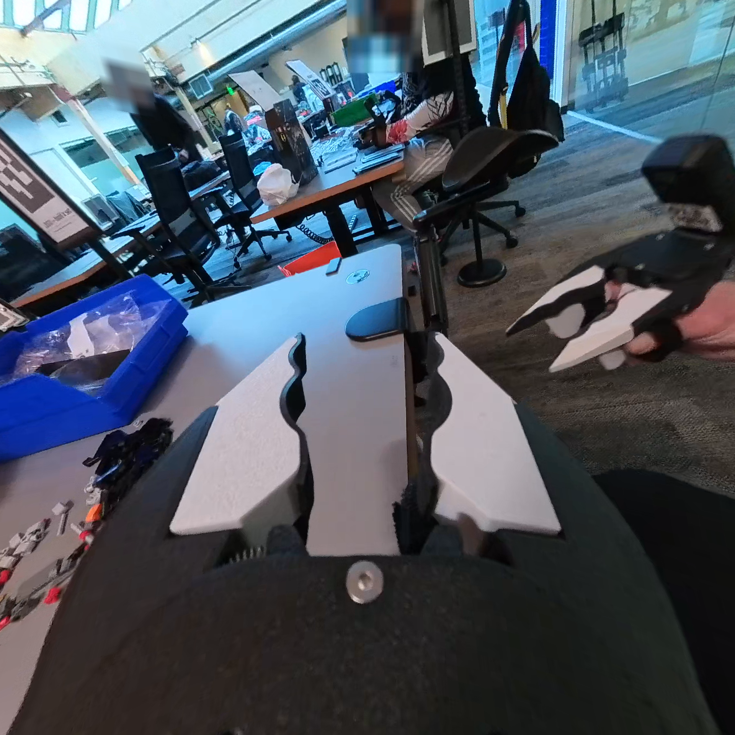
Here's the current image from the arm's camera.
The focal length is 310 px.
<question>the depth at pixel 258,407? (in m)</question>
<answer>The camera sees pixel 258,407 at a depth of 0.090 meters.</answer>
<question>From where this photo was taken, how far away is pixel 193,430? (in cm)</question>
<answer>Pixel 193,430 is at a depth of 8.3 centimeters.</answer>
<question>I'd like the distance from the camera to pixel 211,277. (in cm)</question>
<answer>Relative to the camera, pixel 211,277 sits at a depth of 333.9 centimeters.</answer>
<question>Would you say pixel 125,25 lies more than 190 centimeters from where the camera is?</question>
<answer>Yes.</answer>
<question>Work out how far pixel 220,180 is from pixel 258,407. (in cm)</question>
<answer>Pixel 220,180 and pixel 258,407 are 382.5 centimeters apart.</answer>
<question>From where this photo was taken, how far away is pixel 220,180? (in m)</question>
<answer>Measured from the camera, pixel 220,180 is 3.092 meters away.</answer>
